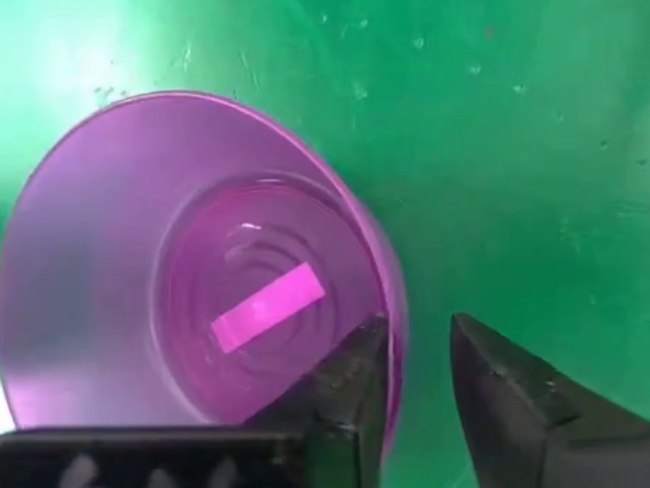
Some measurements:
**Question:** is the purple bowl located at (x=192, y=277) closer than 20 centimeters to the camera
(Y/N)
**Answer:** Y.

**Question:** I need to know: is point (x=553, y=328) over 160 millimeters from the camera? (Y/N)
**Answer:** N.

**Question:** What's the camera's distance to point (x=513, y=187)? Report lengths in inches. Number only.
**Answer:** 5.0

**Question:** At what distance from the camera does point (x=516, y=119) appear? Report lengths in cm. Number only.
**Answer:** 12.5

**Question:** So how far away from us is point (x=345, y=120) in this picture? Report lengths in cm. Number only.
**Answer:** 14.7

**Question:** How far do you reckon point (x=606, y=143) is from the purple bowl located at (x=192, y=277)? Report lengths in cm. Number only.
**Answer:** 13.7

